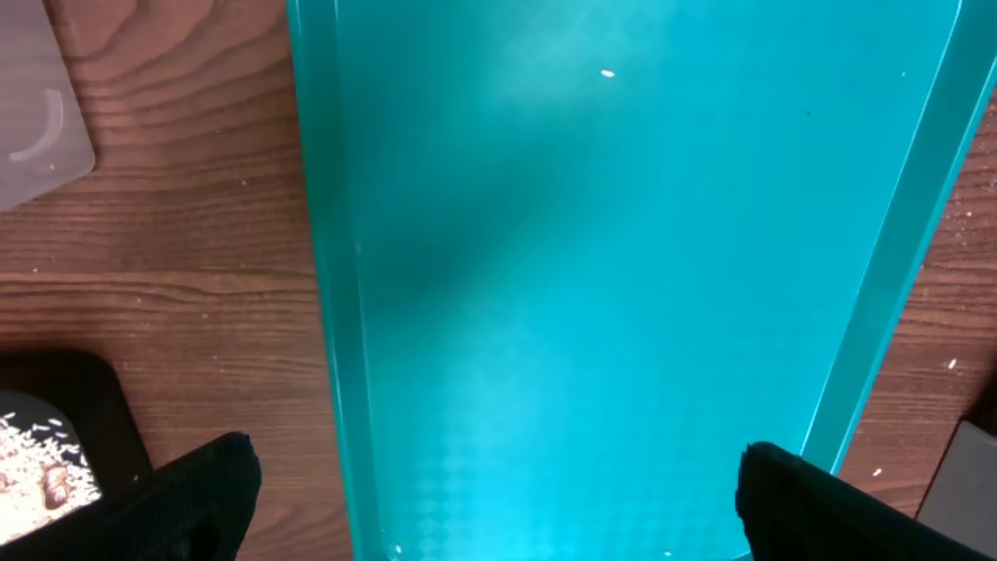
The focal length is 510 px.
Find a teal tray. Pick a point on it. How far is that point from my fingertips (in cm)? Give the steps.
Where the fingertips would meet: at (496, 460), depth ≈ 9.5 cm
Teal tray: at (631, 181), depth ≈ 24.4 cm
Ahead = object depth - fingertip depth = 24.4 - 9.5 = 14.9 cm
Right of the fingertips ≈ 6.4 cm
Down from the fingertips ≈ -8.2 cm
Distance = sqrt(ahead^2 + right^2 + down^2) = sqrt(14.9^2 + 6.4^2 + (-8.2)^2) = 18.2 cm
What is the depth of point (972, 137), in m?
0.23
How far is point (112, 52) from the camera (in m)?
0.21
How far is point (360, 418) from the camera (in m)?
0.28
